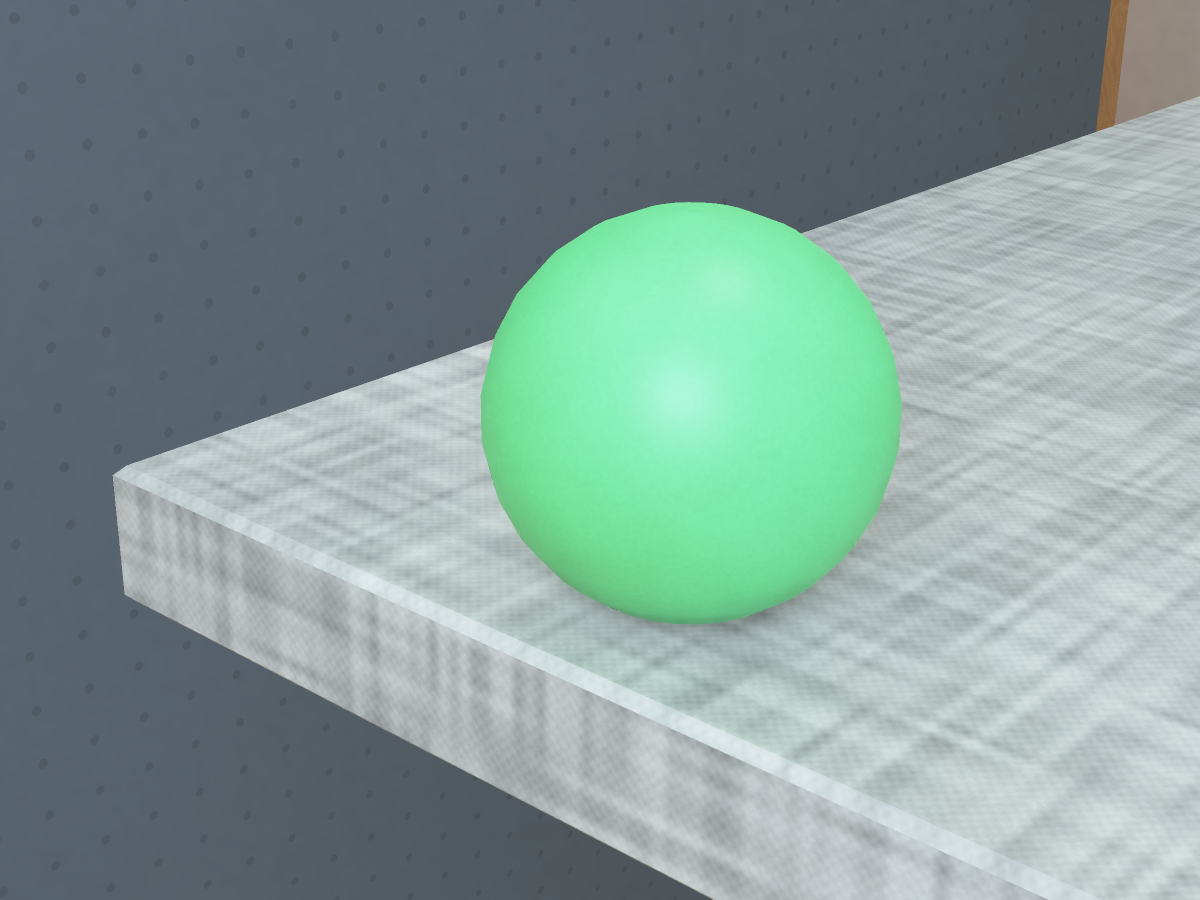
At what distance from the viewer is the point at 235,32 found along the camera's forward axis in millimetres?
688

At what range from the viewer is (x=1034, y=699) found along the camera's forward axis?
0.28 m

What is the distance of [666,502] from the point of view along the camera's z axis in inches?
10.33

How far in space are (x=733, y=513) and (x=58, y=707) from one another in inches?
20.02

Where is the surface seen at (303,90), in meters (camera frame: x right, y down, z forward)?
(-0.117, -0.141, 0.720)

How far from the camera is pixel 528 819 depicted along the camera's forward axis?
0.96 meters

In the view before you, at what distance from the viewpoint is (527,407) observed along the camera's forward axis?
0.27 meters

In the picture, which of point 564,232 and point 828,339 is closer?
point 828,339

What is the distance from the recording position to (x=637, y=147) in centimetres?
88.6

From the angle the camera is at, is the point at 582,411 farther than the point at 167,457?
No

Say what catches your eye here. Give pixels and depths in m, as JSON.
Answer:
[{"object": "ball", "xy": [691, 413], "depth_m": 0.259}]

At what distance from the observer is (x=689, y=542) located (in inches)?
10.46

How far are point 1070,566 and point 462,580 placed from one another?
106 mm

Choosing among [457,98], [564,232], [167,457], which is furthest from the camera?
[564,232]

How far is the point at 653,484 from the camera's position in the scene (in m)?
0.26

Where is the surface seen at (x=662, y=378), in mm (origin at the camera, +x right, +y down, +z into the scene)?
(9, -10, 260)

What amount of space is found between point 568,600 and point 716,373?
62 millimetres

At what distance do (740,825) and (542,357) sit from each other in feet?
0.24
